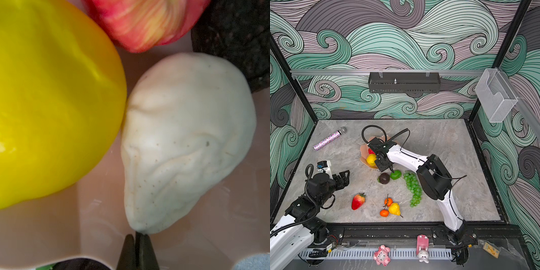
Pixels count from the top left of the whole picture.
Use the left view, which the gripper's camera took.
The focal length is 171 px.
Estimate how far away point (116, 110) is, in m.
0.068
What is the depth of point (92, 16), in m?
0.069
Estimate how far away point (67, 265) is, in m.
0.114
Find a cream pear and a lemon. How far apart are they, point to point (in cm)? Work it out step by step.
Cream pear: at (183, 144), depth ≈ 6.3 cm
Lemon: at (17, 102), depth ≈ 4.9 cm
Offset in the image plane ≈ 5.3 cm
Depth offset = 6.3 − 4.9 = 1.4 cm
Total distance = √(offset in the image plane² + depth offset²) = √(5.3² + 1.4²) = 5.5 cm
